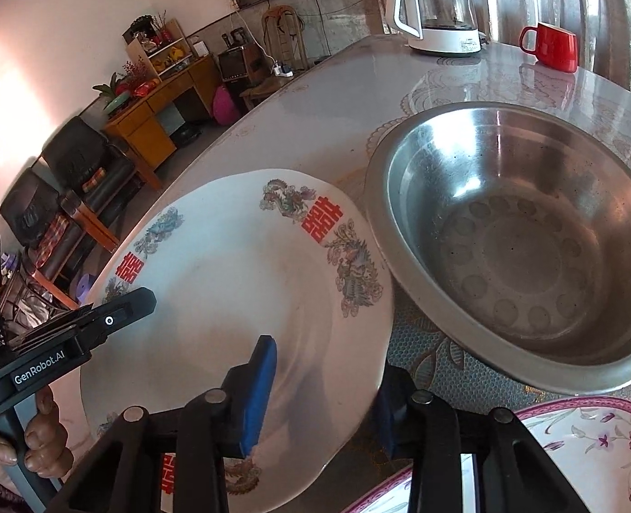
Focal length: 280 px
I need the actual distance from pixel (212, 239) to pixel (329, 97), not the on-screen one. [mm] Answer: 252 millimetres
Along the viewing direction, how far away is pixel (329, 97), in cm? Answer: 31.7 centimetres
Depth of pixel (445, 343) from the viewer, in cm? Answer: 12.0 centimetres
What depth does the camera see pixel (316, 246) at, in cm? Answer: 14.2 centimetres
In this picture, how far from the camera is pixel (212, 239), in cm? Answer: 18.0 centimetres
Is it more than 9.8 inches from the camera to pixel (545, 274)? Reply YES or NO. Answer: NO
